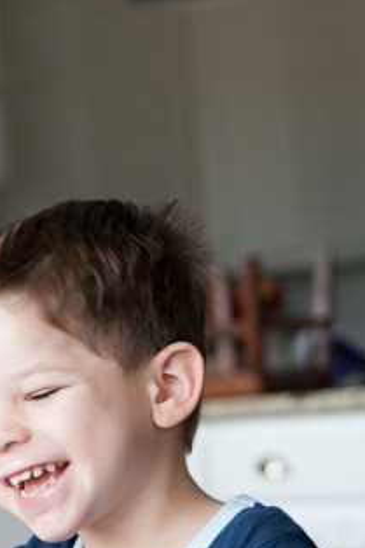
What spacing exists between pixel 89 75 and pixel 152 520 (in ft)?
16.7

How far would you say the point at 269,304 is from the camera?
3.63 meters

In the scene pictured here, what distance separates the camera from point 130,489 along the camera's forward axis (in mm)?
1023

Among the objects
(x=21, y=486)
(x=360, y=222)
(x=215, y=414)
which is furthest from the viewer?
(x=360, y=222)

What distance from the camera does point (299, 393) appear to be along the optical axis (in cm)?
308

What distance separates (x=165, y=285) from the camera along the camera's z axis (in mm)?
1041

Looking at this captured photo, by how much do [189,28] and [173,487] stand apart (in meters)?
5.41

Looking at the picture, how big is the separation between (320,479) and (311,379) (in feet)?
1.76

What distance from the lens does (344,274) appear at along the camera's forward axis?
250 inches

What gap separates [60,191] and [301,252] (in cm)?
98

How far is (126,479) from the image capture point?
1.01 metres

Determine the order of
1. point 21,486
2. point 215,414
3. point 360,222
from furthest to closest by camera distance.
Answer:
point 360,222 > point 215,414 > point 21,486

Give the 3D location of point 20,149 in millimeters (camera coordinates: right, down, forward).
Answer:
(-563, -432, 5841)

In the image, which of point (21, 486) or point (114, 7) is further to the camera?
point (114, 7)

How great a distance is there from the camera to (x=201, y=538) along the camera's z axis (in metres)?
1.01

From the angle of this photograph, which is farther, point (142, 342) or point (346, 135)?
point (346, 135)

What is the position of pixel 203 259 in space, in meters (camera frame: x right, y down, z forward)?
(0.01, -0.01, 1.09)

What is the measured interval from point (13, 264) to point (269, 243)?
539 cm

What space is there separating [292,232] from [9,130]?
1.17m

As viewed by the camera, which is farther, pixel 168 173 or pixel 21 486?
pixel 168 173

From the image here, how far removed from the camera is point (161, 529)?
1041 mm

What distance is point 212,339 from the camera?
3.30 m

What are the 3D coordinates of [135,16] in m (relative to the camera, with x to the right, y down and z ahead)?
(-0.17, -0.94, 6.21)
